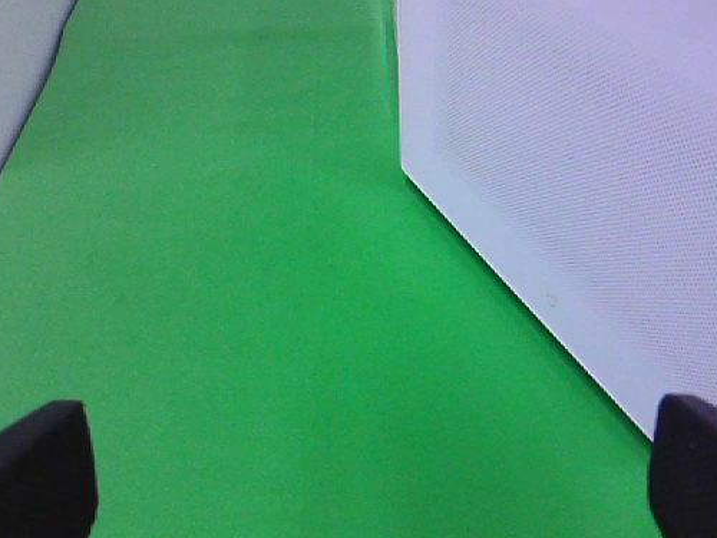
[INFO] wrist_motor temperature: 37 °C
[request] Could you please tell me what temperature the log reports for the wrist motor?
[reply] The log reports a wrist motor temperature of 37 °C.
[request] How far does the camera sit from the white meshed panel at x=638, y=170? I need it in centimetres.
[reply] 31.4cm
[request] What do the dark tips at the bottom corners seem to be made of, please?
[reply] Black rubber or plastic
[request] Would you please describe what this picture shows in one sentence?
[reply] A plain green surface with a large pale panel with a fine mesh-like texture on the right, a greyish edge at the top left, and two dark gripper tips at the bottom corners.
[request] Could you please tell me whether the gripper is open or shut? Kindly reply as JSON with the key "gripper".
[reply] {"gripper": "open"}
